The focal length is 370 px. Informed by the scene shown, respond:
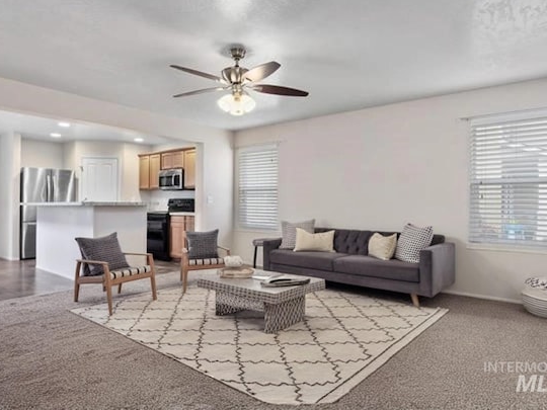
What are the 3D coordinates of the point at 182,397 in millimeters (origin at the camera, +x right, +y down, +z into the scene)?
(-519, 1104, 2124)

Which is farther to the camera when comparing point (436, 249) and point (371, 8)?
point (436, 249)

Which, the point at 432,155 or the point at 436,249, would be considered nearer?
the point at 436,249

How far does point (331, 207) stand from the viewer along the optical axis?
18.8 ft

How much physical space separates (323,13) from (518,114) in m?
2.84

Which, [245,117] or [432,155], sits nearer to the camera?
[432,155]

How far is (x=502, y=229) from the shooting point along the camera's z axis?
13.9 feet

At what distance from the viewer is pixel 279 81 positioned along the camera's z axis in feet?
13.7

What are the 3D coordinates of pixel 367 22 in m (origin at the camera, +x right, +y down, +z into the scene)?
(0.72, -1.40, 2.81)

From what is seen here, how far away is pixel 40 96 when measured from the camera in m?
4.41

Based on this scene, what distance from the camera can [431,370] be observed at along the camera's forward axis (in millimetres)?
2463

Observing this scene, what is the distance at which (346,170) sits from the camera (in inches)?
218

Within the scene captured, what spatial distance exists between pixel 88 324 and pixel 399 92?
4.25 m

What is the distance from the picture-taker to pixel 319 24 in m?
2.84

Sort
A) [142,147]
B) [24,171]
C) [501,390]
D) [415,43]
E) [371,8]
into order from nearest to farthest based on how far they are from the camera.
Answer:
[501,390] → [371,8] → [415,43] → [24,171] → [142,147]

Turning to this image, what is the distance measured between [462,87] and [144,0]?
3583 millimetres

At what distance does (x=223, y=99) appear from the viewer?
3309 millimetres

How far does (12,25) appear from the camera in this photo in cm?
292

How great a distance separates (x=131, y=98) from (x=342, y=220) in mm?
3421

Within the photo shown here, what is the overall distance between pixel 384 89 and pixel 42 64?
3714 mm

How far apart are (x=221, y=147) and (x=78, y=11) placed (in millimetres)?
4136

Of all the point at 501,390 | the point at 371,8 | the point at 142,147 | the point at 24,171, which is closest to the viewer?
the point at 501,390

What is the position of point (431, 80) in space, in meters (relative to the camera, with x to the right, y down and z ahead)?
(1.76, -1.39, 4.09)
